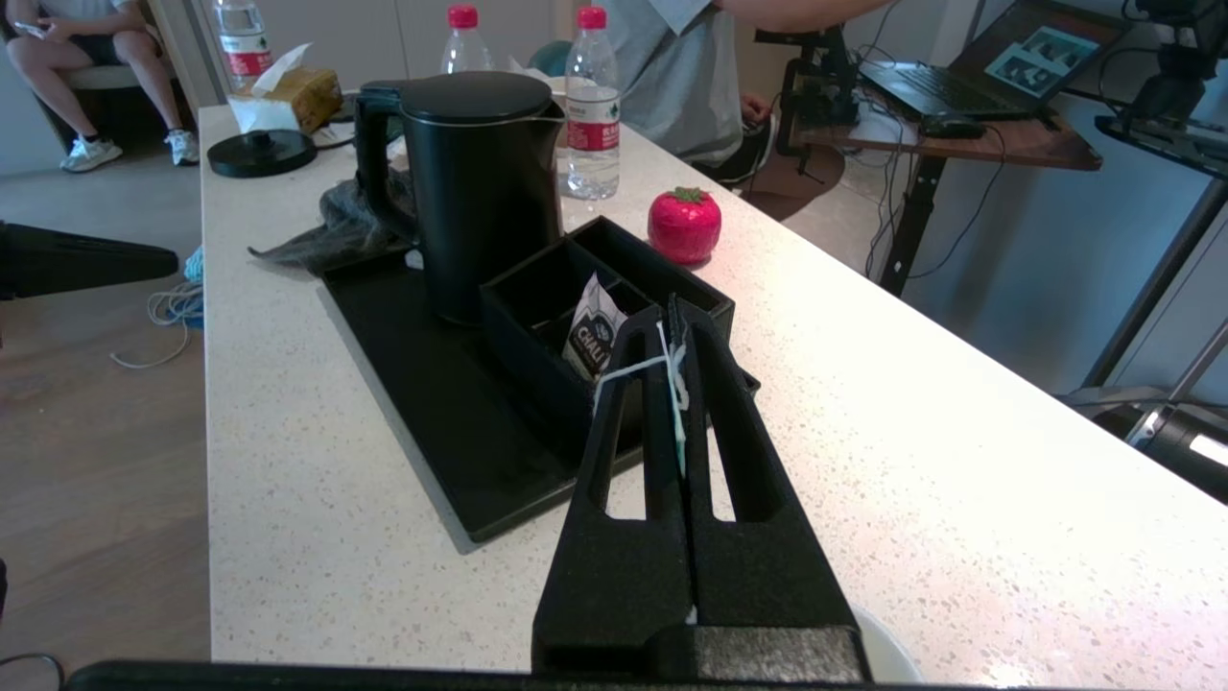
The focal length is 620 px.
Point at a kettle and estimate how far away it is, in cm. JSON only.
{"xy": [484, 118], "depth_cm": 44.5}
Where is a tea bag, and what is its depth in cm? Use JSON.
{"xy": [599, 318], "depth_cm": 42.9}
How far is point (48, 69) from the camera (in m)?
2.68
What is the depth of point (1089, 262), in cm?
136.1
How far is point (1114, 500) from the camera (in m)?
0.41
